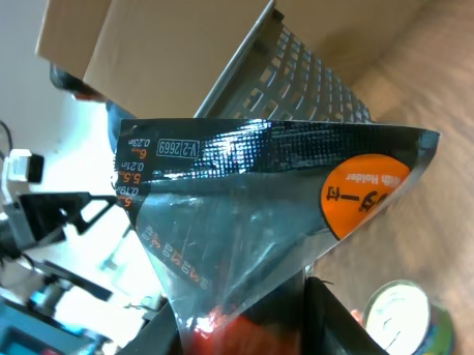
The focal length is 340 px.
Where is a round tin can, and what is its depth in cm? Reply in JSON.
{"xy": [408, 323], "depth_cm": 28.9}
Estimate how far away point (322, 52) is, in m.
0.82
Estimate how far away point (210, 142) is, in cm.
7.6
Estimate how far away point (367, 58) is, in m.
0.81
